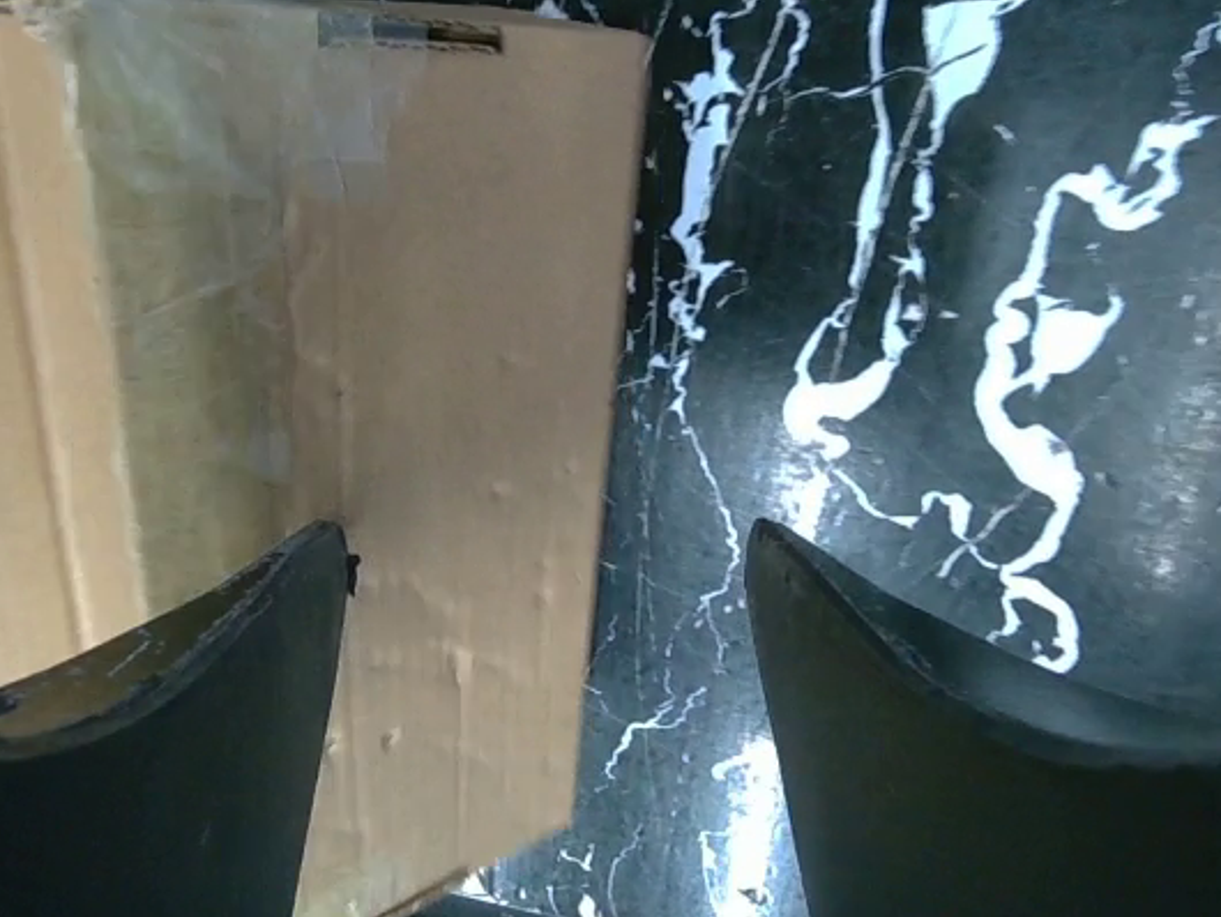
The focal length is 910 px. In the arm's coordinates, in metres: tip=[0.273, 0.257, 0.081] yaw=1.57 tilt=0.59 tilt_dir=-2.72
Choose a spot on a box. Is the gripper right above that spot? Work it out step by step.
Box: at (192, 275)
Where the gripper would land: (635, 420)
Gap right in the picture ≈ -0.045 m
Gap up in the picture ≈ 0.048 m
Picture right, in the arm's axes = (cos(yaw), sin(yaw)) = (cos(1.57), sin(1.57)) = (0.001, 1.000)
Picture up, in the arm's axes = (-sin(yaw), cos(yaw)) = (-1.000, 0.001)
Move = gap right × picture right + gap up × picture up = -0.045 × (0.001, 1.000) + 0.048 × (-1.000, 0.001) = (-0.048, -0.045) m
Target = tip + move = (0.273, 0.257) + (-0.048, -0.045) = (0.225, 0.212) m
Length of the move = √((-0.048)² + (-0.045)²) = 0.066 m
Lined up (within 0.02 m)? 0.066 ≥ 0.02, so no
